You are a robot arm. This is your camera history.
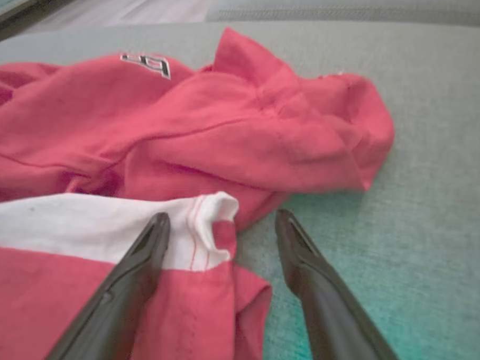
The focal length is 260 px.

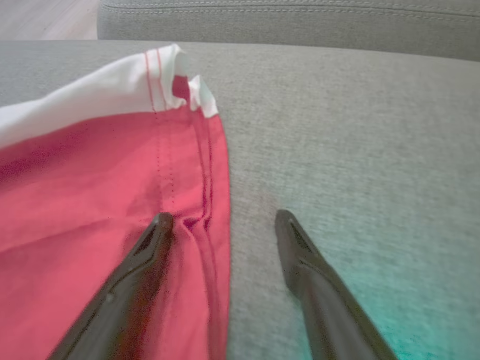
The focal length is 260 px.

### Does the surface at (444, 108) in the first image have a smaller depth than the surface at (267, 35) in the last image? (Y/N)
Y

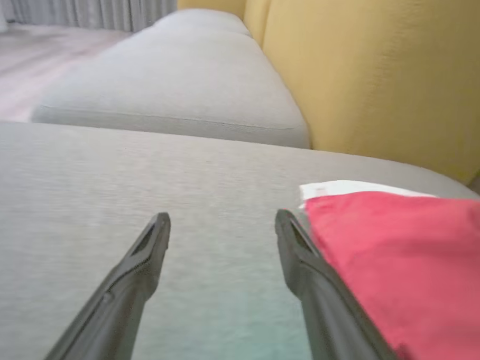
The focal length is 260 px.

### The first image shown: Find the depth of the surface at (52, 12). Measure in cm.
199.2

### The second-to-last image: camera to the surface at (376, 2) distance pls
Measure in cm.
27.5

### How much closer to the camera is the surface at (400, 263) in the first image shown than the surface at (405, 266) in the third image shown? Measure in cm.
4.1

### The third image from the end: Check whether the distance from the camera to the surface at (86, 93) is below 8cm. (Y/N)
N

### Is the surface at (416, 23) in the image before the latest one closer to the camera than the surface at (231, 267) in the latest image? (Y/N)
N

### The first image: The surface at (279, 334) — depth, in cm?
10.4

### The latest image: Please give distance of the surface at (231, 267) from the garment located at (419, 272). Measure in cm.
11.6

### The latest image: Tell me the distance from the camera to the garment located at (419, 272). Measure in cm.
15.8

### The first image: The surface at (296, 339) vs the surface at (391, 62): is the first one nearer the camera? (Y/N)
Y

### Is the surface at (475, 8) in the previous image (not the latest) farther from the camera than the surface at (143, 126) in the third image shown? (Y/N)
N

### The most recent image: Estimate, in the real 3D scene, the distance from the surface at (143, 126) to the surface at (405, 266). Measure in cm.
44.5

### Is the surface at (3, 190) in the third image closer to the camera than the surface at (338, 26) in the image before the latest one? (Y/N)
Y

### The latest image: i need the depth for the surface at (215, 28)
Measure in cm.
138.7

